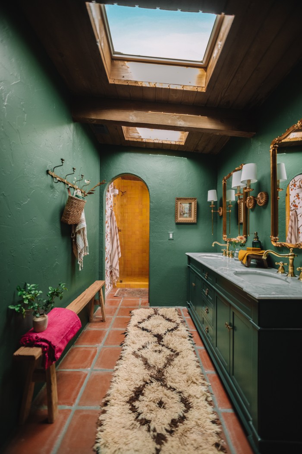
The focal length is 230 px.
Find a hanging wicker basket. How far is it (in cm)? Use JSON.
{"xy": [73, 209], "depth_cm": 210.9}
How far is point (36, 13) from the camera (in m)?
1.59
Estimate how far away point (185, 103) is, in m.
2.41
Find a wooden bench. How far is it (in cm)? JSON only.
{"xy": [50, 372], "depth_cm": 160.2}
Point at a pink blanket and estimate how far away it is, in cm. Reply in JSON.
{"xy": [54, 334], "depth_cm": 158.2}
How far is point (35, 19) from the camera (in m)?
1.63
